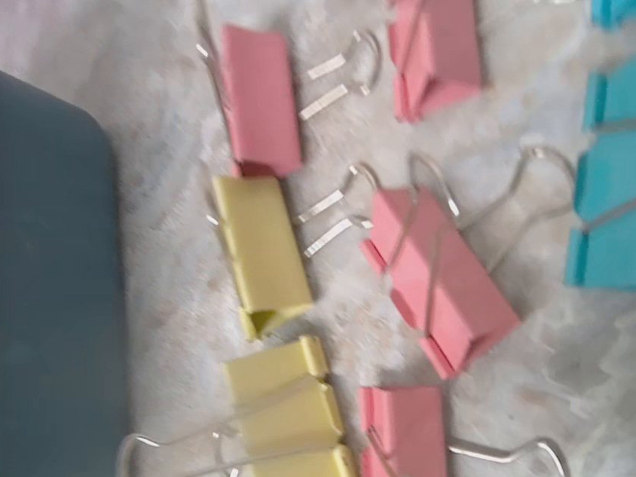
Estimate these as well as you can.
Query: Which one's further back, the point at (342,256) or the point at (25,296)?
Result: point at (25,296)
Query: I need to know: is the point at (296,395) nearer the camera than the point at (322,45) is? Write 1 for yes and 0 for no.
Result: 1
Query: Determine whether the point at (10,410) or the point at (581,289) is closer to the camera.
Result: point at (581,289)
